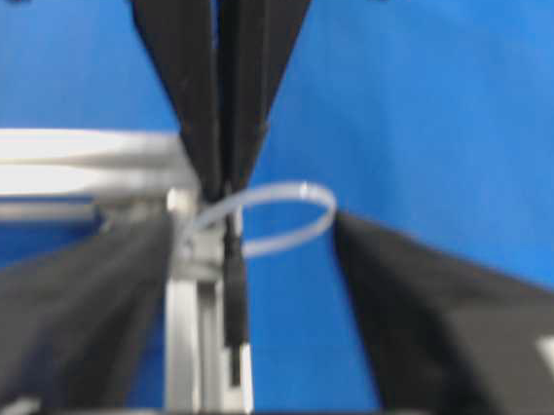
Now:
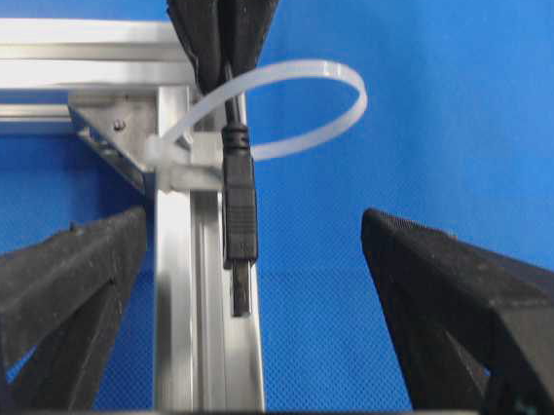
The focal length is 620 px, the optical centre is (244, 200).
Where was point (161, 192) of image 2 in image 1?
[171, 280]
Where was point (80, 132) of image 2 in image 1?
[101, 227]
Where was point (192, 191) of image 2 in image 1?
[198, 282]
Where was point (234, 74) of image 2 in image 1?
[232, 189]
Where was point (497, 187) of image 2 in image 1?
hidden
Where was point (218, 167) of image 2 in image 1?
[218, 262]
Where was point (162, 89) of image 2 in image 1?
[172, 192]
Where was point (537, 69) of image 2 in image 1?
[489, 171]
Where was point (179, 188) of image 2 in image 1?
[186, 277]
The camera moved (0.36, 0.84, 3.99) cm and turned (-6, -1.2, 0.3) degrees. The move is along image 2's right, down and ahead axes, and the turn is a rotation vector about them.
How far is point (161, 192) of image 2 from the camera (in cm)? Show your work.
Match in image 1: (171, 280)
Lens distortion: small
Corrected for the turn = (171, 280) rotated by (6, 1.2, -0.3) degrees = (185, 215)
Parallax in x = 185 - 161 = 24 px
Pixels from centre = 185 - 244 = -59 px
Depth = (focal length * move right - pixels from centre * move ahead) / parallax = (620 * 0.36 - (-59) * 3.99) / 24 = (223.2 - (-235.41)) / 24 = 458.61 / 24 = 19.1 cm
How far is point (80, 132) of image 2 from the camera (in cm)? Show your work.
Match in image 1: (101, 227)
Lens distortion: small
Corrected for the turn = (101, 227) rotated by (6, 1.2, -0.3) degrees = (114, 163)
Parallax in x = 114 - 80 = 34 px
Pixels from centre = 114 - 244 = -130 px
Depth = (focal length * move right - pixels from centre * move ahead) / parallax = (620 * 0.36 - (-130) * 3.99) / 34 = (223.2 - (-518.7)) / 34 = 741.9 / 34 = 21.8 cm
